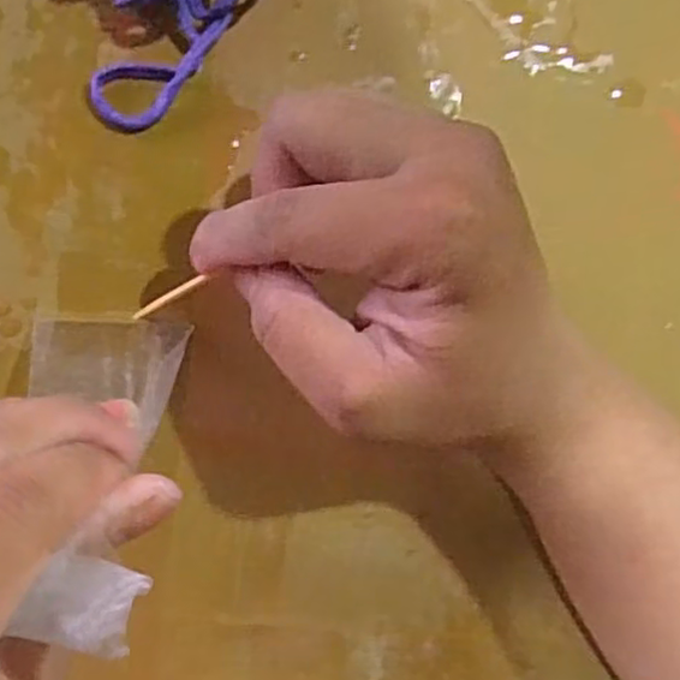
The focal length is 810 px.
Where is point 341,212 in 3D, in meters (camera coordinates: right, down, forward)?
(0.000, -0.029, 0.185)

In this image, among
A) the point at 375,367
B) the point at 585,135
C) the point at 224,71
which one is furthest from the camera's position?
the point at 585,135

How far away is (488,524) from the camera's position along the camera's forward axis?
9.66 inches

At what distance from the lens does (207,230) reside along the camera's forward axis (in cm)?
20.6

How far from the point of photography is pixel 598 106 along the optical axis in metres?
0.273

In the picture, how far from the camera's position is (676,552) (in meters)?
0.208

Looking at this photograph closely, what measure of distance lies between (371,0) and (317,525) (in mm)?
163

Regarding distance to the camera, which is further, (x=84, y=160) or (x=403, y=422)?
(x=84, y=160)

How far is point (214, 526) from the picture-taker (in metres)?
0.225

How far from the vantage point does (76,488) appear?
0.137m

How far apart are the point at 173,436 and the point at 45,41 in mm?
123

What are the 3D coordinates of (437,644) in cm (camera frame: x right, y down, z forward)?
(2.7, 8.8, 23.7)

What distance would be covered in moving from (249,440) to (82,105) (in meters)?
0.110

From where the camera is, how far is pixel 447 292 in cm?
18.6

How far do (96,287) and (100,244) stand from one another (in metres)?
0.013

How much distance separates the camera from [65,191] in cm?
22.8

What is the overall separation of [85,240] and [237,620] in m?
0.116

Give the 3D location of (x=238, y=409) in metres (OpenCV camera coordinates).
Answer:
(-0.029, 0.020, 0.231)

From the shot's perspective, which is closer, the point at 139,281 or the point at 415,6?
the point at 139,281

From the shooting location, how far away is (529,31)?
0.270 m

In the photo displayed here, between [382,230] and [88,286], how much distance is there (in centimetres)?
9.1

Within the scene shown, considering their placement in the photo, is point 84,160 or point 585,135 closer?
point 84,160

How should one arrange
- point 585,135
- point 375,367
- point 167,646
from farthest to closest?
1. point 585,135
2. point 167,646
3. point 375,367
